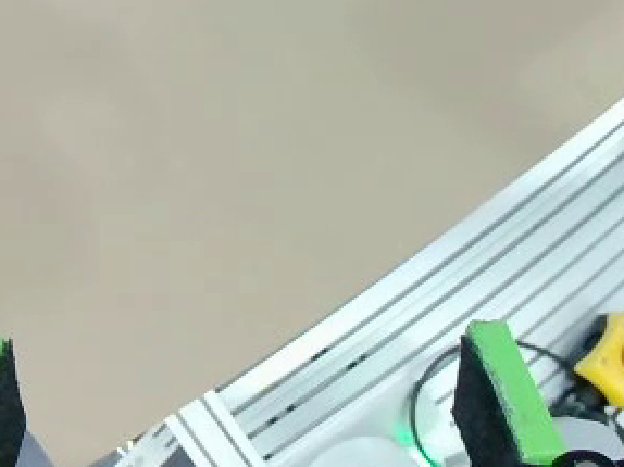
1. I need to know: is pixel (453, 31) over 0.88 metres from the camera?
no
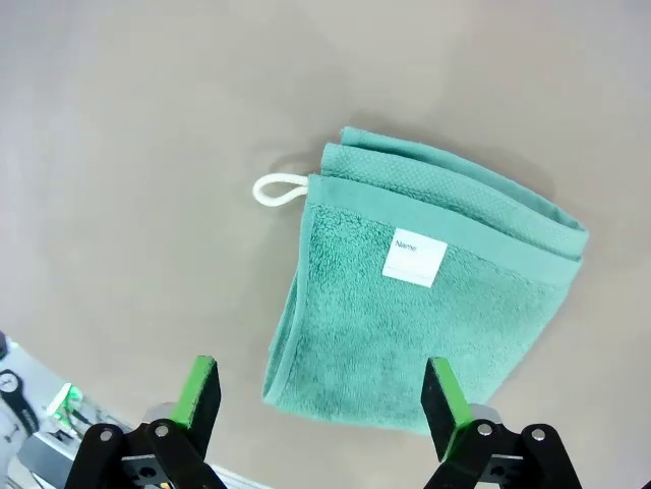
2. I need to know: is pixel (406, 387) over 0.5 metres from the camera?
no
